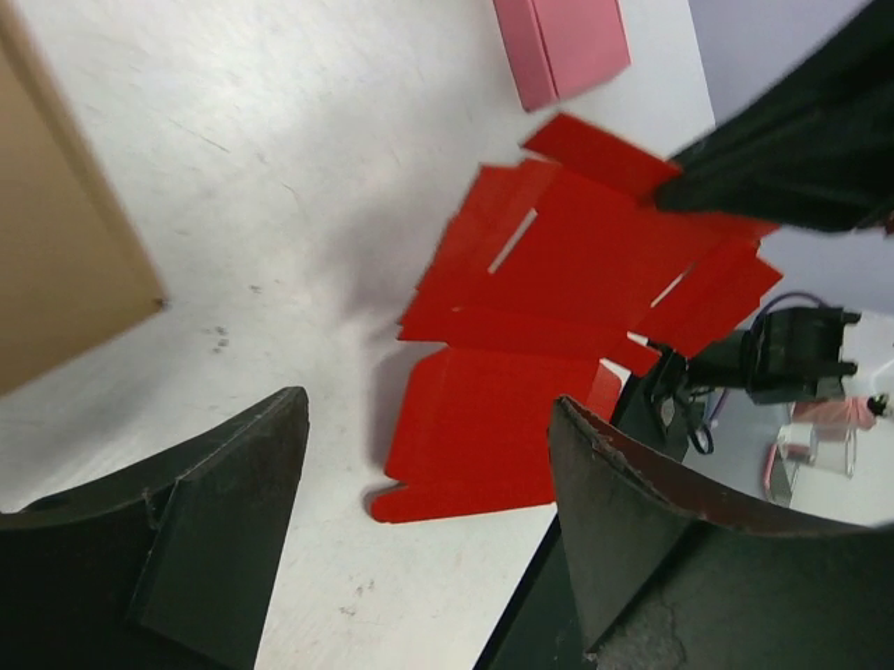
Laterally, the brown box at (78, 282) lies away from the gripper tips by 3.4 inches to the left.
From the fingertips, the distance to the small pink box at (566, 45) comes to 12.5 inches.
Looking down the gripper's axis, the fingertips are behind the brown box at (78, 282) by 0.6 inches.
